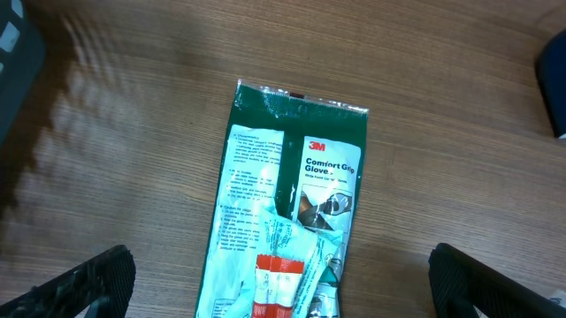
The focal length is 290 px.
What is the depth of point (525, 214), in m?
0.313
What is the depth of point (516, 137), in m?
0.327
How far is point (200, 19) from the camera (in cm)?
29.7
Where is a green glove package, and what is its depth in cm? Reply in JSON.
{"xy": [292, 166], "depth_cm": 27.0}
